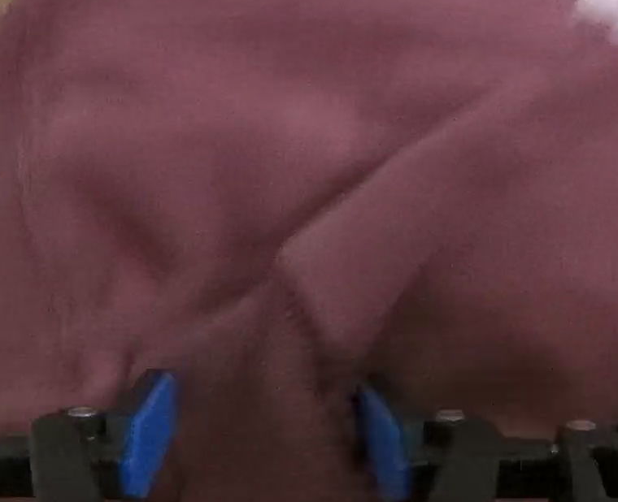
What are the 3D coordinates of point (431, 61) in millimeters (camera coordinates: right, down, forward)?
(62, -94, 293)

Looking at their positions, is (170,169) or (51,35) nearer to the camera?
(170,169)

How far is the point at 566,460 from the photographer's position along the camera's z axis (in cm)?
8.6

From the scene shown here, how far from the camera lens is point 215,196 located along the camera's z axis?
235mm

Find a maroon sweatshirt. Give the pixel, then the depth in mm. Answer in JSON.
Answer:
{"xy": [274, 120], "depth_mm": 258}

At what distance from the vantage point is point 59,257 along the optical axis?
225mm

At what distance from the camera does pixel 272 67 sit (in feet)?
0.982

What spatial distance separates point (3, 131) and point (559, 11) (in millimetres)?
327

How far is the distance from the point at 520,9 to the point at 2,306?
322 millimetres

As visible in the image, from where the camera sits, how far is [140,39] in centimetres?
31.9

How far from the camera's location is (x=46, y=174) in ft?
0.799

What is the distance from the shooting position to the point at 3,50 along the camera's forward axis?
1.049ft

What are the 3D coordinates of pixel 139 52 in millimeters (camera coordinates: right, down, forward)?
(-90, -107, 309)

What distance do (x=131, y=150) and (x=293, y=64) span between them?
0.102 metres

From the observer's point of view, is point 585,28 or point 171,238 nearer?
point 171,238

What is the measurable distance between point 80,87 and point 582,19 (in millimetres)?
295

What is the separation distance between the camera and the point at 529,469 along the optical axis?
0.296ft
